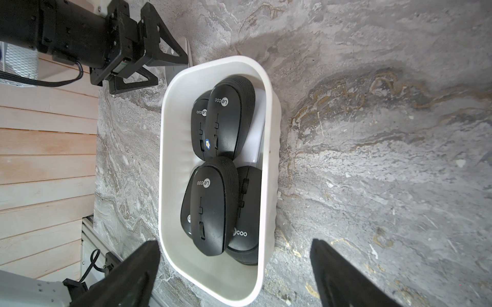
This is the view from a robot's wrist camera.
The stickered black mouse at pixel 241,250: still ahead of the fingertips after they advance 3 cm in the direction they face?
yes
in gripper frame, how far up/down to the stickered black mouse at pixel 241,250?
7.8 cm down
